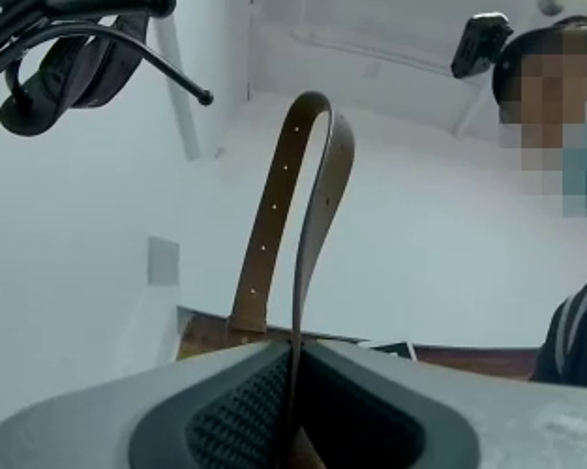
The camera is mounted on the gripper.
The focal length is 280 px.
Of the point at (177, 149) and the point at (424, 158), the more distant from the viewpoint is the point at (424, 158).
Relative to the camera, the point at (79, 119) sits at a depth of 0.62 metres.
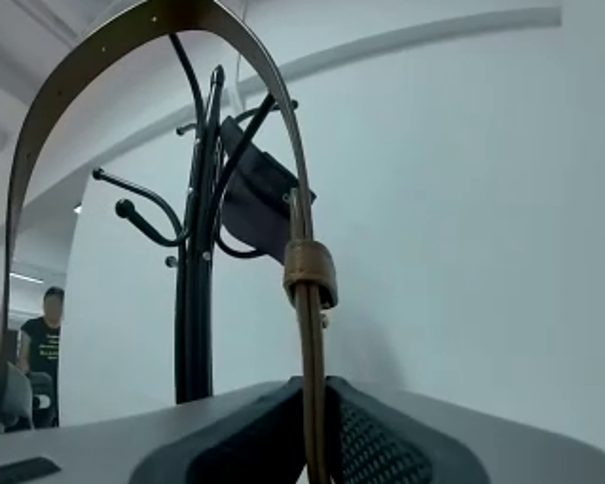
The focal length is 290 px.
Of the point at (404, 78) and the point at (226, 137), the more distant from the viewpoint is the point at (404, 78).
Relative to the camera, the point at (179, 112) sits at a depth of 1.10 metres.
